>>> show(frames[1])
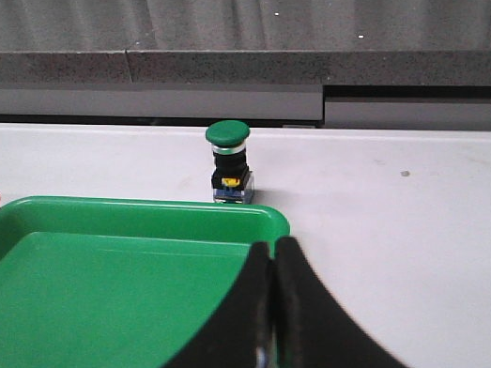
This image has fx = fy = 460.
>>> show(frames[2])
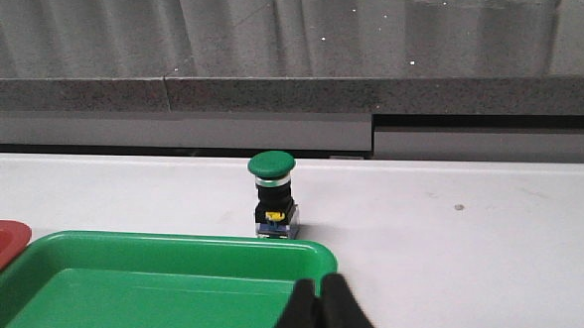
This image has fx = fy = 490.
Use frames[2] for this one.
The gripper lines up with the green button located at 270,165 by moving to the left.
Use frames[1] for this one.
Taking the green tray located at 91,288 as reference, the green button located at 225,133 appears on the right side in the photo.
